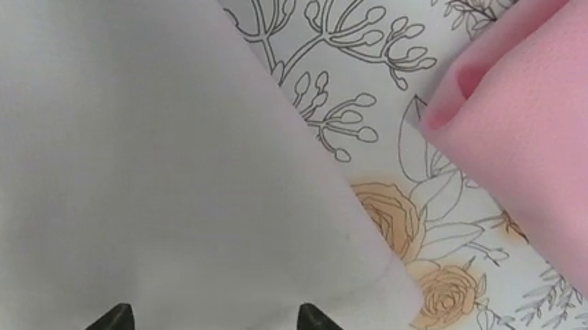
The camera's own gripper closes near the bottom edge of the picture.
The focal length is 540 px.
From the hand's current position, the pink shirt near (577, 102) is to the right.
